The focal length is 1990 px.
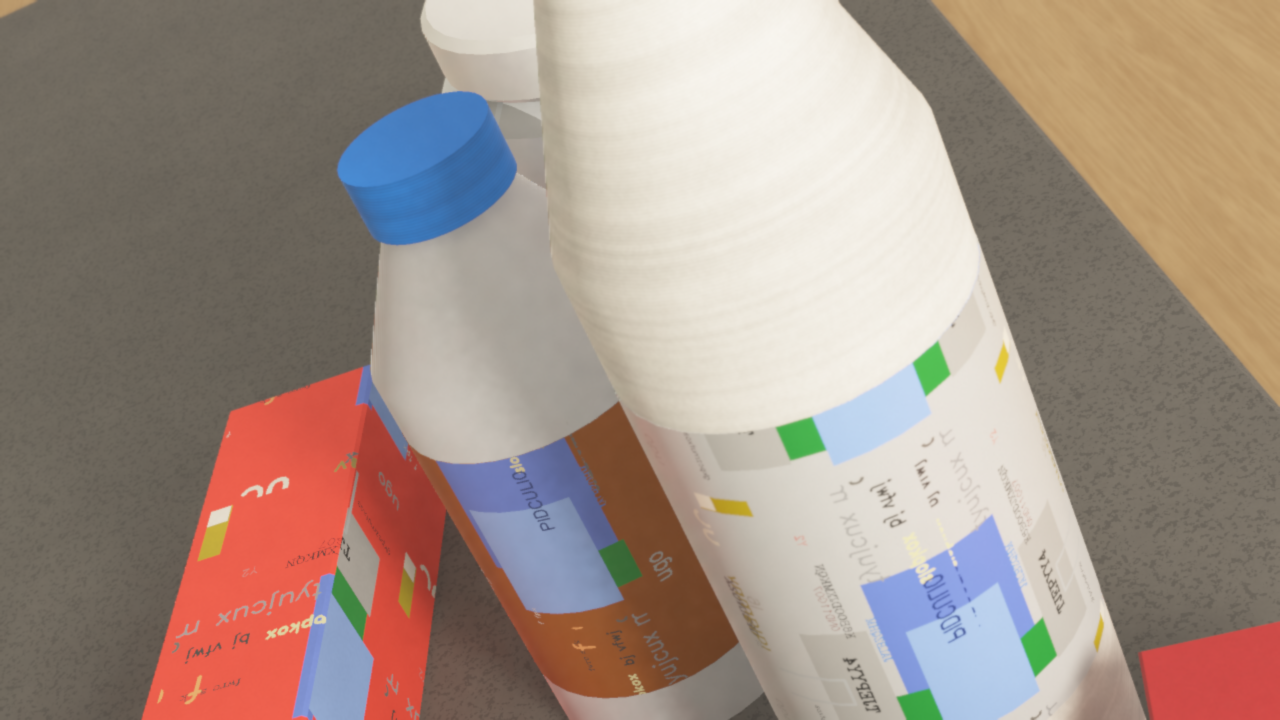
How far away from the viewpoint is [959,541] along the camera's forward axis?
0.30m

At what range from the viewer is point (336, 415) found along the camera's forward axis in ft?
1.56

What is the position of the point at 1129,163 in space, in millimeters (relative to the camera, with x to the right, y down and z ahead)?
(416, -167, 1687)

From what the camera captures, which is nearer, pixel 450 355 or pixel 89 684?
pixel 450 355

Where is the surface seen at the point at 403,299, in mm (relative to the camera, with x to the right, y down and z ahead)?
(-43, -11, 363)

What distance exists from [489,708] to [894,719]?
5.71 inches

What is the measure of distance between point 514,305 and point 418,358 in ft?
0.07

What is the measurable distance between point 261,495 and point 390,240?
12.1cm

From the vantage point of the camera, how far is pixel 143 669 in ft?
1.65

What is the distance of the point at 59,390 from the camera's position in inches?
25.35

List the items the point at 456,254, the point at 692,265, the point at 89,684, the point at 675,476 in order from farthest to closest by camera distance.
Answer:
the point at 89,684 > the point at 456,254 > the point at 675,476 > the point at 692,265

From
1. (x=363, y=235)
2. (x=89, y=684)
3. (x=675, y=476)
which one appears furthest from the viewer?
(x=363, y=235)

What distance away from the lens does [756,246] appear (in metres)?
0.27

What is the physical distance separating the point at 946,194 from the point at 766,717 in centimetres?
15.5

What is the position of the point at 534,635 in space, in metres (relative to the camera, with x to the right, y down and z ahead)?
(-0.021, 0.056, 0.401)

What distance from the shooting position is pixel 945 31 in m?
0.61

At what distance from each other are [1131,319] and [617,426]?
0.15 metres

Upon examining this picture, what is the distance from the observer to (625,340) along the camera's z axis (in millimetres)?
283

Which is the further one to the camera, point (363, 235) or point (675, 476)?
point (363, 235)

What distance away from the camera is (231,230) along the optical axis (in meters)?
0.69

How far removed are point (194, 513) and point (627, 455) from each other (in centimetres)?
21.8

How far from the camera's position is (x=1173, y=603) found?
15.18 inches
